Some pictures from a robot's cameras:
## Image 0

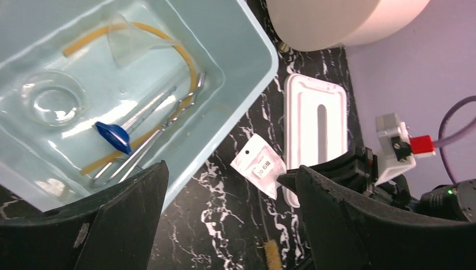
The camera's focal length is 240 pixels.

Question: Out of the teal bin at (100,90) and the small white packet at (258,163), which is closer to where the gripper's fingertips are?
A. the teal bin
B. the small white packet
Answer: B.

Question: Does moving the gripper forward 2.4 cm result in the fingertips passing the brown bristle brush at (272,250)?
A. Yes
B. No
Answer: B.

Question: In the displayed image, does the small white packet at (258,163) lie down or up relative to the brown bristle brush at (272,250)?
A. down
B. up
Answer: B.

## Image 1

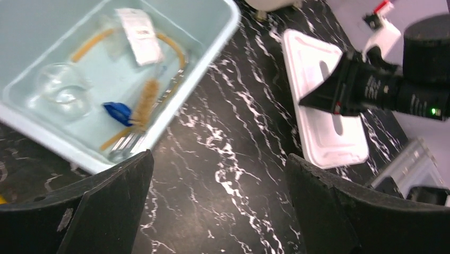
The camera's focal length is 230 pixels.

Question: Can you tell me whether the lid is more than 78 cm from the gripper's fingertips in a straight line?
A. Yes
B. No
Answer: B.

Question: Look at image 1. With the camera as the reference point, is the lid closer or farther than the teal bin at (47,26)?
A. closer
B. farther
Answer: B.

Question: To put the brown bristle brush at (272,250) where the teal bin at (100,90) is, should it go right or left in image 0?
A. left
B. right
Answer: A.

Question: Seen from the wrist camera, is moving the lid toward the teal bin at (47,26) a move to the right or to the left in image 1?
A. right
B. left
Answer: B.

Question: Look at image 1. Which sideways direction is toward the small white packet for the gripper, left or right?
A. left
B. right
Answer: A.

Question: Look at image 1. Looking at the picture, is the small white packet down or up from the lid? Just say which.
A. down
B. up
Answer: B.

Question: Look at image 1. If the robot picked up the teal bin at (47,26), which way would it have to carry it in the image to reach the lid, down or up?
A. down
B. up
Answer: A.

